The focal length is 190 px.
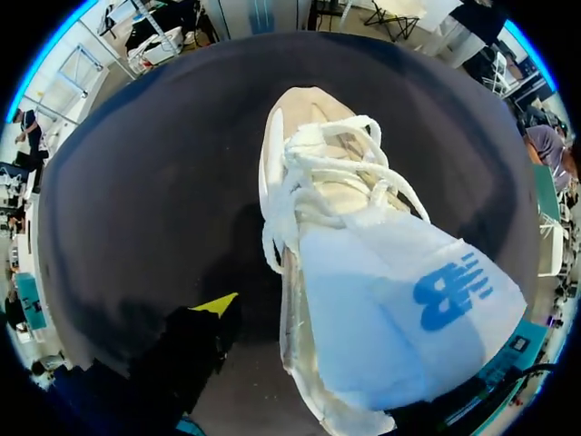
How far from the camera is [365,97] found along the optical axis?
0.615 feet

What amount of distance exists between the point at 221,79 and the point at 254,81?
0.05m

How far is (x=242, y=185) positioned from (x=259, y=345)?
16.6cm

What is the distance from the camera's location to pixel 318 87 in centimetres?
18.8

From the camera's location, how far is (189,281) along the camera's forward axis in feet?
0.58

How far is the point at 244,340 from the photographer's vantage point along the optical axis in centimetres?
17.1

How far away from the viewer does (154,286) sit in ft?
0.57

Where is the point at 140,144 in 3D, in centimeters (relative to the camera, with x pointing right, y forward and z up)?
(-20.2, 18.7, 10.5)

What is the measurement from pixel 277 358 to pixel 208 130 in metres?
0.26

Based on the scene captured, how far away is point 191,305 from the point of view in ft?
0.57

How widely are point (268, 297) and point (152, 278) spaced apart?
14.0 centimetres

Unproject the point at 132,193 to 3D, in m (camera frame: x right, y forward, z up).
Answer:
(-0.198, 0.183, 0.037)

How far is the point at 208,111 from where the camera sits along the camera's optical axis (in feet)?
0.62

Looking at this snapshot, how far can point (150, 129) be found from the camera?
0.19 meters
